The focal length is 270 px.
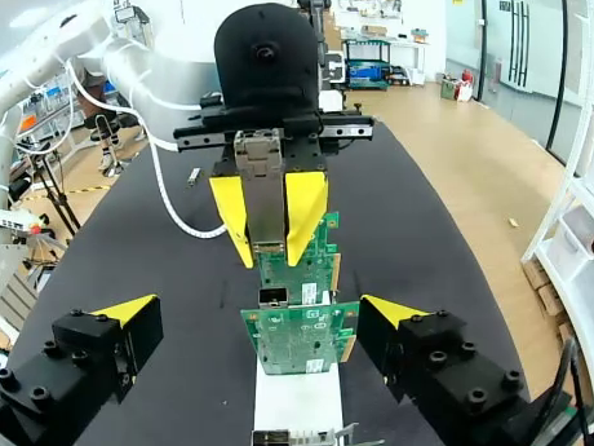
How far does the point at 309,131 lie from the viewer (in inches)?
6.40

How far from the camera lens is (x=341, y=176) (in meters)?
0.497

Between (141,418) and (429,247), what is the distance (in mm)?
410

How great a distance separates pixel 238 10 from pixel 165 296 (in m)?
0.325

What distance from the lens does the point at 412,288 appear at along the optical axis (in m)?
0.307

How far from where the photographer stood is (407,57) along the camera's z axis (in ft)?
11.213

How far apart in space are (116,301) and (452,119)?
10.561 feet

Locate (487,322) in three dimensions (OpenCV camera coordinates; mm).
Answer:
(231, 122, 253)

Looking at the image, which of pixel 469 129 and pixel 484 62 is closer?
pixel 469 129

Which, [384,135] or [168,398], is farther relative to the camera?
[384,135]

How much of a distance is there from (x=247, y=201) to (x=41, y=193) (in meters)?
3.478

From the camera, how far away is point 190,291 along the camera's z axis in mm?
323

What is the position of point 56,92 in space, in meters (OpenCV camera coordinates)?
(-2.931, -1.575, 2.065)

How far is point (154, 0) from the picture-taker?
261.4cm

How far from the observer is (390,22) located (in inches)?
120.57

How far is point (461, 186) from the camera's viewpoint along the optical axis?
1637 millimetres

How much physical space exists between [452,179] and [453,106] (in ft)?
6.073

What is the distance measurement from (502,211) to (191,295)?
1.874 meters

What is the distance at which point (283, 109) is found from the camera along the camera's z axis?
0.166 m

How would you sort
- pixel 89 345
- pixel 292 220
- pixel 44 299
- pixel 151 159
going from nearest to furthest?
pixel 89 345, pixel 292 220, pixel 44 299, pixel 151 159

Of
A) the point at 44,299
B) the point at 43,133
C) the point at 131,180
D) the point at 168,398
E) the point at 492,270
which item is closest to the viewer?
the point at 168,398

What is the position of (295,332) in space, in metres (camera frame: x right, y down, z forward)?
(0.000, 0.066, 0.154)

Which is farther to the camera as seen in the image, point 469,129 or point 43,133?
point 43,133
